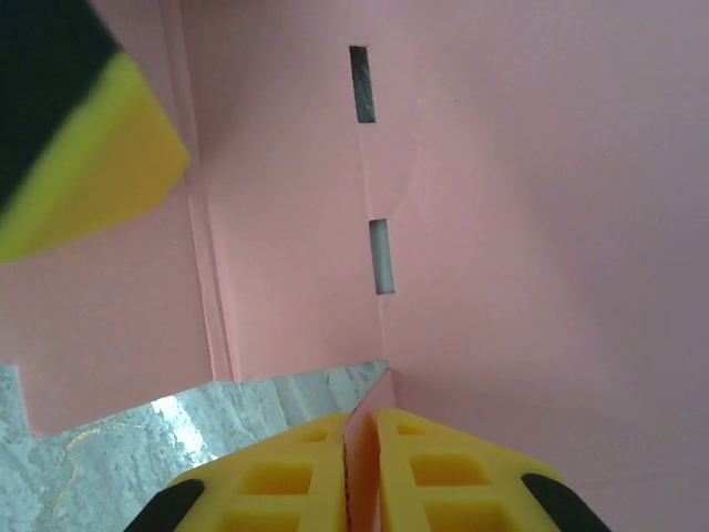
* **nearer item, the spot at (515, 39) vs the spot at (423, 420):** The spot at (423, 420).
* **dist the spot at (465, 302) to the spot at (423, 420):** 4cm.
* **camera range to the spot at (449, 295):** 11cm.
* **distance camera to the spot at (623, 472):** 11cm.
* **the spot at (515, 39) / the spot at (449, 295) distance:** 7cm.
